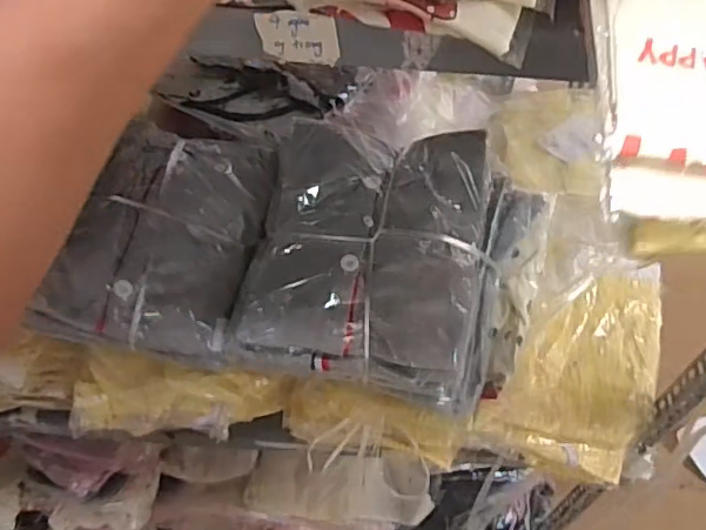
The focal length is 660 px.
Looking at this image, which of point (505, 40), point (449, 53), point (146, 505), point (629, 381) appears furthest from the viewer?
point (146, 505)

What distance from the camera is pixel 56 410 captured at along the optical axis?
0.864 meters

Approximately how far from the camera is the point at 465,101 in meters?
1.030

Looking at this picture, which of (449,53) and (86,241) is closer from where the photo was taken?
(449,53)

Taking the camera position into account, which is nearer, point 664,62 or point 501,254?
point 664,62

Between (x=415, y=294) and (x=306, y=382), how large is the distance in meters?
0.212

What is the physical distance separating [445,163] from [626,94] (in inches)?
16.47

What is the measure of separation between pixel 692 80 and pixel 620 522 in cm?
168.3

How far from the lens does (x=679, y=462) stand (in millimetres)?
1749

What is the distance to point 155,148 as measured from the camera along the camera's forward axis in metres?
0.789

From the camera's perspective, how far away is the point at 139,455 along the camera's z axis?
1.194m

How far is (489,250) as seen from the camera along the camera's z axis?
0.717 meters

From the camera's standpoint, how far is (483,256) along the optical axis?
696mm

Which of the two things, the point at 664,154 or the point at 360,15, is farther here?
the point at 360,15

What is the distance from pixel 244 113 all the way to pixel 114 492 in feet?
2.462

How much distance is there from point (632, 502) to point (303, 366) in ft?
4.637

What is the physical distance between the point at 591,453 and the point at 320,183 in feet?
1.487

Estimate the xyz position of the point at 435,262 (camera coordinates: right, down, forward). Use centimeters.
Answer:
(8.1, -0.2, 64.8)

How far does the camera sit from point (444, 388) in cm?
65.4

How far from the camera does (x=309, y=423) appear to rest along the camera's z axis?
2.659 ft

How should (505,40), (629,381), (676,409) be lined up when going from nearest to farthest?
(505,40) → (676,409) → (629,381)

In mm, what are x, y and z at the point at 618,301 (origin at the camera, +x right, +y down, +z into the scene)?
(342, 47, 839)

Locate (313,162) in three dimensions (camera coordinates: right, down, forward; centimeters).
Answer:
(-4.3, -11.2, 72.3)
